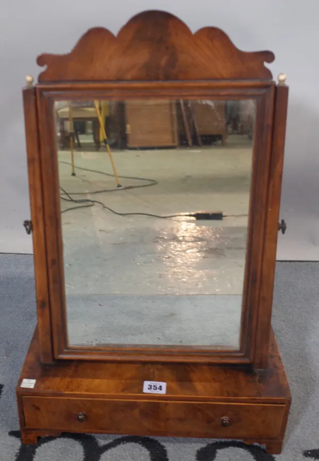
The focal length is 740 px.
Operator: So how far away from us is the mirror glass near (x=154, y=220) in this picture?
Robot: around 1.173 m
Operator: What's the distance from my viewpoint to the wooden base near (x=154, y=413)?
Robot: around 1.151 m
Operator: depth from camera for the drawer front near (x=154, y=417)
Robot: around 1.155 m
